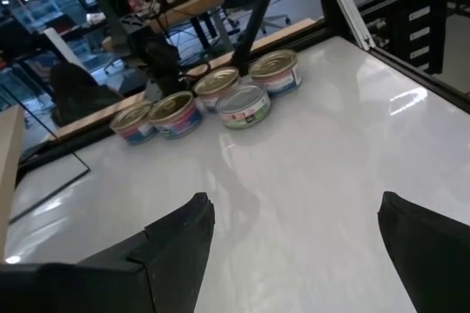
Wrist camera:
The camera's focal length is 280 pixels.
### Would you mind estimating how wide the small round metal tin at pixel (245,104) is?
7.9 centimetres

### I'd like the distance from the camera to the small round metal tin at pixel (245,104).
42.4 centimetres

